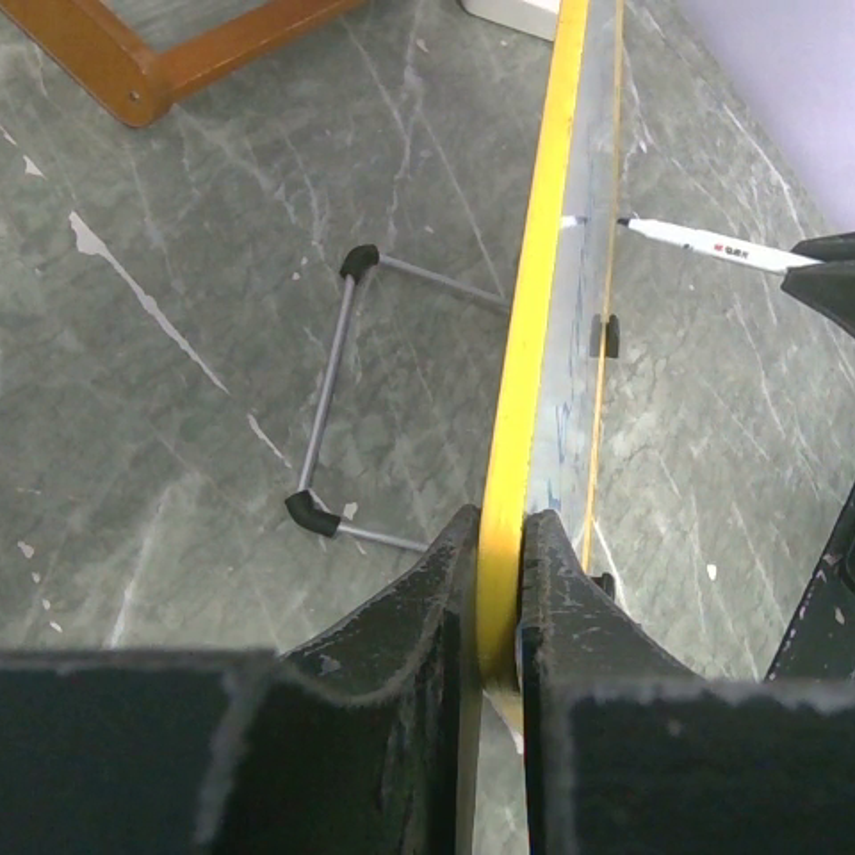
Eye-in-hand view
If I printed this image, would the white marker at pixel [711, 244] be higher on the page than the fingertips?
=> Yes.
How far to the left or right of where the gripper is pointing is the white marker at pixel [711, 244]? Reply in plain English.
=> Measured sideways from the fingers, the position of the white marker at pixel [711, 244] is 7.9 cm right.
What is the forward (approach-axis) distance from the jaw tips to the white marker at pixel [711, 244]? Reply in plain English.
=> Depth-wise, along the approach, the white marker at pixel [711, 244] lies in front of the fingers by 19.5 cm.
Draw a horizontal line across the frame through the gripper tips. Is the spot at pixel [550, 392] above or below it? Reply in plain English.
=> The spot at pixel [550, 392] appears above the gripper tips in the frame.
